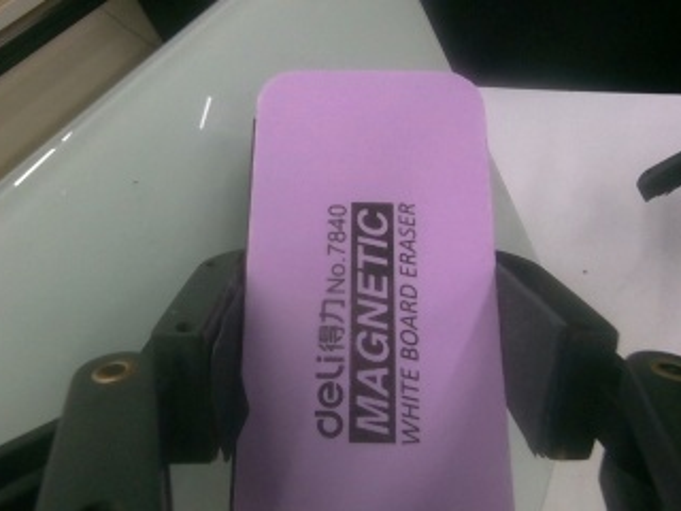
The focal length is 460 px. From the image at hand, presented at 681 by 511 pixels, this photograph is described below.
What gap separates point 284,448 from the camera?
74 millimetres

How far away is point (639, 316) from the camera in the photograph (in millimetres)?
331

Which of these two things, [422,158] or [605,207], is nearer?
[422,158]

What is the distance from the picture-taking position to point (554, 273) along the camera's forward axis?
1.204 feet

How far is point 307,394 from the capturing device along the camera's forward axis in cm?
7.6

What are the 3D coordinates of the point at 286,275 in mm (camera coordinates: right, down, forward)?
(-10, 4, 81)

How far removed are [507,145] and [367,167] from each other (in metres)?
0.423

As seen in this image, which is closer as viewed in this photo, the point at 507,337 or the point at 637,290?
the point at 507,337

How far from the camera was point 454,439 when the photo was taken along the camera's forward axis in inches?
3.04

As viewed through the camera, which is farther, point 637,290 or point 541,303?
point 637,290

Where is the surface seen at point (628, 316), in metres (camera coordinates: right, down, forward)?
(0.203, 0.043, 0.333)

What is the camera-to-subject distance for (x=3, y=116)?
60.7 cm

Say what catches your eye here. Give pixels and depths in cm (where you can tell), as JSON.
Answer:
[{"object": "eraser", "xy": [369, 265], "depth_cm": 8.2}, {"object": "whiteboard", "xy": [81, 245]}]

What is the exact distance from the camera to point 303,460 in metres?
0.074

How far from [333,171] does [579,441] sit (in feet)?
0.198

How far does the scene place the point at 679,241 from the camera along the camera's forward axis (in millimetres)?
360

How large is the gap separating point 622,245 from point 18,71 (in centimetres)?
74.2

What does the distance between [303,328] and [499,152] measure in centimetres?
43.3
